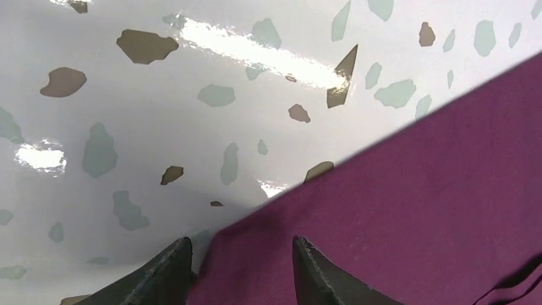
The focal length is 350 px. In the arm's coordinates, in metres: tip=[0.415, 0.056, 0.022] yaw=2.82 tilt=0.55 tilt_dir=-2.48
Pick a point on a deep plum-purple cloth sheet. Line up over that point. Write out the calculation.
Deep plum-purple cloth sheet: at (429, 216)
Spot straight below the gripper: (236, 230)
Error right in the image ~ 0.116 m
Error up in the image ~ -0.013 m, after correcting for the viewing angle (in raw pixels, the point is above the landing spot)
Image right, in the arm's axes = (cos(yaw), sin(yaw)) = (cos(2.82), sin(2.82)) = (-0.949, 0.316)
Image up, in the arm's axes = (-sin(yaw), cos(yaw)) = (-0.316, -0.949)
Move = error right * image right + error up * image up = 0.116 * (-0.949, 0.316) + (-0.013) * (-0.316, -0.949) = (-0.106, 0.049) m
New position = tip + move = (0.415, 0.056) + (-0.106, 0.049) = (0.309, 0.105) m
Length of the move = sqrt((-0.106)**2 + 0.049**2) = 0.117 m
Already lined up (within 0.02 m)? 0.117 >= 0.02, so no
